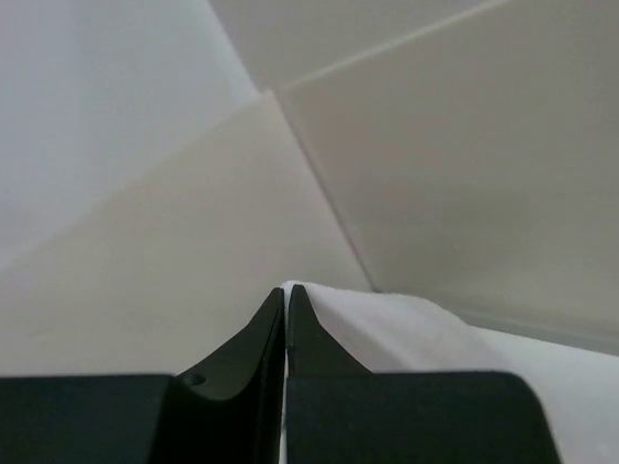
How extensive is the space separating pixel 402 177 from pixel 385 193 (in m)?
0.065

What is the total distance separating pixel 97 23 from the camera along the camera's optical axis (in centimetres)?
68.0

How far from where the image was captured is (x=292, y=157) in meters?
0.924

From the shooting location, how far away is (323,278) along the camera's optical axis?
992mm

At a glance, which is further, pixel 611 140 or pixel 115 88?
pixel 115 88

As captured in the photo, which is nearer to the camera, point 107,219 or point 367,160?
point 107,219

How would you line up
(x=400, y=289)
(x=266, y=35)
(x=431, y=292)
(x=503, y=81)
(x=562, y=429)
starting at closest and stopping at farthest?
(x=503, y=81) < (x=562, y=429) < (x=266, y=35) < (x=431, y=292) < (x=400, y=289)

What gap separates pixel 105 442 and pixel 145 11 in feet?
2.767

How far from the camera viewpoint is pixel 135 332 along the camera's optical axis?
71.6 centimetres

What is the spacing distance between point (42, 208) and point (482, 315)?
795 mm

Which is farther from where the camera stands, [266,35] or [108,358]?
[266,35]

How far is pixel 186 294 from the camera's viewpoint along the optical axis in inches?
30.46

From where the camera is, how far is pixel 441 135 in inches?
25.61

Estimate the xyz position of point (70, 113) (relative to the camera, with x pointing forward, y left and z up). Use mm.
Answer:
(656, 366, 182)

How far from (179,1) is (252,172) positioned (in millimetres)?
330

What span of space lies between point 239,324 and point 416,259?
37.9cm

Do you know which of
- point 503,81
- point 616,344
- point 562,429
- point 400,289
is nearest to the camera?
point 503,81

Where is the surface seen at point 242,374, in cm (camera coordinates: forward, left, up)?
(7.7, 1.2, -2.6)

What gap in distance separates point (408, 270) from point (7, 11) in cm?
81.6

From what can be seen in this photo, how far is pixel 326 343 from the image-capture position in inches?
3.74

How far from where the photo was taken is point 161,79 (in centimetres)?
75.2

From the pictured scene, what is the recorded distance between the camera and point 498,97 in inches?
21.79

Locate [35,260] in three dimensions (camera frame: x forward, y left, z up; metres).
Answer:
(0.623, 0.402, -0.042)
